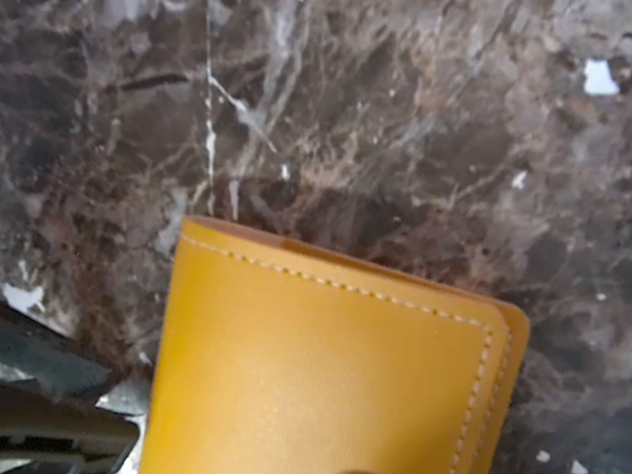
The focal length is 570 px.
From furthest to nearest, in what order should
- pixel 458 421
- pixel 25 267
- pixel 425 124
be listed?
pixel 25 267
pixel 425 124
pixel 458 421

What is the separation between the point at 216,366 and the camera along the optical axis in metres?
0.118

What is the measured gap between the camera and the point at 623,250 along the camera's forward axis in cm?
12.0

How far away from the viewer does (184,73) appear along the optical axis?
13.9 cm

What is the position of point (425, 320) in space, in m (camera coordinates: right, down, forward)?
(0.021, 0.015, 0.107)

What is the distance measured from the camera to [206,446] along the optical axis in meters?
0.119

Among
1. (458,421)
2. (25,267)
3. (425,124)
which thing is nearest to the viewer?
(458,421)

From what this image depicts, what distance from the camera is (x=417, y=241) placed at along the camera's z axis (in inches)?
5.07

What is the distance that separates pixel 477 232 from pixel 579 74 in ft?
0.119

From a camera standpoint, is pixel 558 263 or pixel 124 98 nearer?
pixel 558 263

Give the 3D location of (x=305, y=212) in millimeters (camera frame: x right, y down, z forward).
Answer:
(-2, -4, 134)

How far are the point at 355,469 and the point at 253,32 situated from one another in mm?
93

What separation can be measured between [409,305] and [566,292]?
40mm

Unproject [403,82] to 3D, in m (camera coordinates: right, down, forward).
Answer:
(0.020, -0.031, 0.128)

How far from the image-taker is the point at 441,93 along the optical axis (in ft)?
0.415

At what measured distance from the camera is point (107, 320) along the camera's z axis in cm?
14.7

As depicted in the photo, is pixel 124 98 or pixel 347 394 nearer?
pixel 347 394

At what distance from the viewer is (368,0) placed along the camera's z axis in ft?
0.424

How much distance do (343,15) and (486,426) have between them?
0.087 metres

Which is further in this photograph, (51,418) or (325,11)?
(325,11)

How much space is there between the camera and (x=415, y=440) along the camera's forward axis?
10.7 centimetres

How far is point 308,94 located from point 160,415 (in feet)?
0.247
